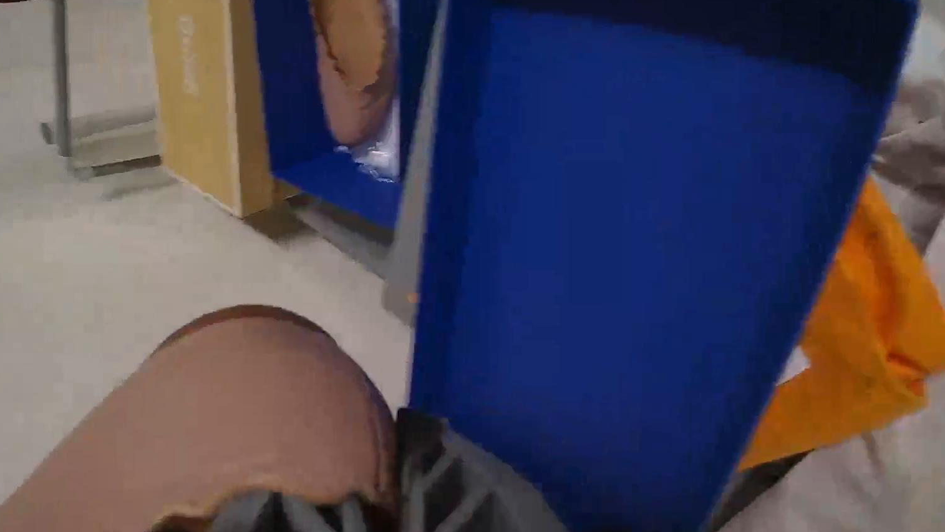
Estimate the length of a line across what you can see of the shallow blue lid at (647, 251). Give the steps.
Physical size ≈ 17.5 cm
Endpoints: (428, 207), (819, 287)
Apparent size = √((819 - 428)² + (287 - 207)²) = 399 px
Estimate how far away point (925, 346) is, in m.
0.198
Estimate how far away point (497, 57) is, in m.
0.283
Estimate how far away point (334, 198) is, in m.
0.517
